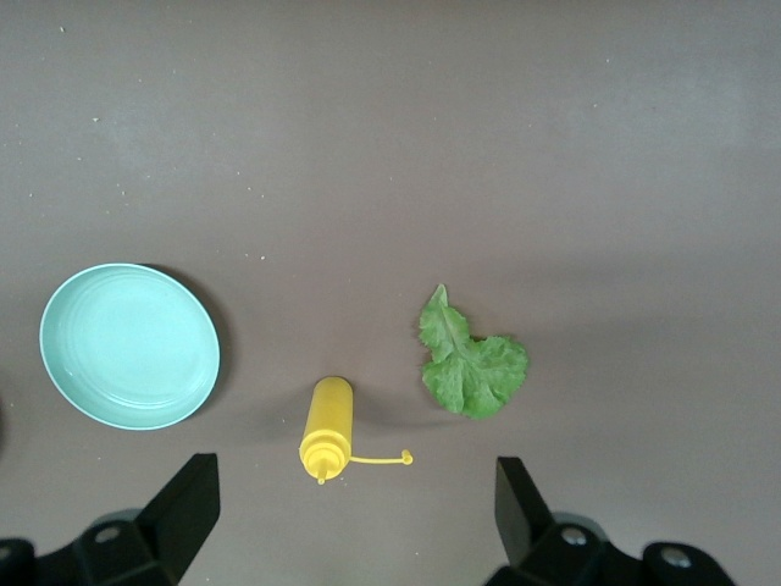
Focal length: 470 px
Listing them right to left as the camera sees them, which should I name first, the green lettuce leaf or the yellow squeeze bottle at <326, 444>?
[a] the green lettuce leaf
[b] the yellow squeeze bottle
[a] the green lettuce leaf
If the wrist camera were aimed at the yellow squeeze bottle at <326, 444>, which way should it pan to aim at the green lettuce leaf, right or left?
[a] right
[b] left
[a] right
